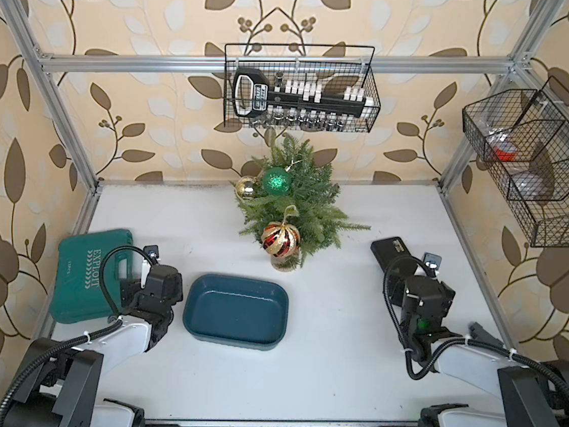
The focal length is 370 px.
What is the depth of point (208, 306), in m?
0.953
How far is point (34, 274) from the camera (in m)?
0.968
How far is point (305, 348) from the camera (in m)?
0.883
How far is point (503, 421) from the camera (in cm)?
51.0
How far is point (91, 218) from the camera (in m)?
1.160
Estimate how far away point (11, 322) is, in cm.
87.2
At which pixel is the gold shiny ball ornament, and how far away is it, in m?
(246, 188), 0.798 m
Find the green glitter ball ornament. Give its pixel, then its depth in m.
(277, 181), 0.718 m
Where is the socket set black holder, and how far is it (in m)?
(252, 96), 0.868 m
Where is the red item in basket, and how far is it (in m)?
(504, 151), 0.827 m
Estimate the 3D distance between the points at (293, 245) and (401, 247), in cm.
47.7
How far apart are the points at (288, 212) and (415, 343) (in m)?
0.339
